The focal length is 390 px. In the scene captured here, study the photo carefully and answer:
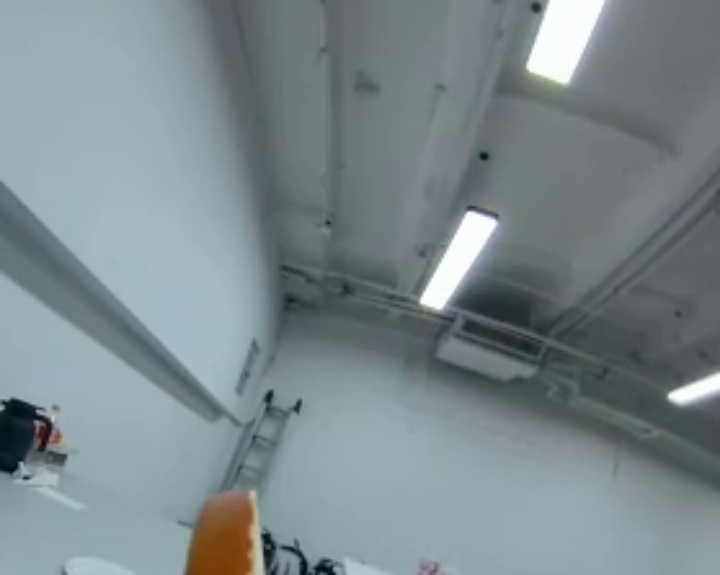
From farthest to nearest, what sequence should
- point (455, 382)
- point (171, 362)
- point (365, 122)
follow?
point (455, 382) > point (365, 122) > point (171, 362)

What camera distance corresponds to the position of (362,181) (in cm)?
313.2

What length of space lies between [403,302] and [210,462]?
2.47 metres

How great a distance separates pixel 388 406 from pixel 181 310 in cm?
279.3

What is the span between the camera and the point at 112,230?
1.24 m

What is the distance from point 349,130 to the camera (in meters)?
2.77

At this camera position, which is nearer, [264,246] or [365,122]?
[365,122]

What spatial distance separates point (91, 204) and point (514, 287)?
3607mm

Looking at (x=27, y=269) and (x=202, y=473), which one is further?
(x=202, y=473)

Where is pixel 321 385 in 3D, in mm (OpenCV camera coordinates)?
(-380, 1028, 4126)

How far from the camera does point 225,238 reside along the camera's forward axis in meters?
2.35

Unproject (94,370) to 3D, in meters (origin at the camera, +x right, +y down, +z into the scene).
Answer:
(-1.131, 0.311, 1.397)

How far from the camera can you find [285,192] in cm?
311.1

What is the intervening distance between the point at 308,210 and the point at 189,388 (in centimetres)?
169.8

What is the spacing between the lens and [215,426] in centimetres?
316.9

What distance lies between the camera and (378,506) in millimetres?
3574

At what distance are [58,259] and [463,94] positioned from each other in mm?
2305

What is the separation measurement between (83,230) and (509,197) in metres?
2.81

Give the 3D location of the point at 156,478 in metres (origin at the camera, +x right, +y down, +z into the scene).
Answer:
(-1.308, 1.250, 2.122)

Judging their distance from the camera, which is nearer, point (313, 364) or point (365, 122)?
point (365, 122)

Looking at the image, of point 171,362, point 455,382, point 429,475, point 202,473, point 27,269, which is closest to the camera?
point 27,269

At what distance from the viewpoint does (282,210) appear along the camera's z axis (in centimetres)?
326.8

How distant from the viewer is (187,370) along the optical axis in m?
2.12
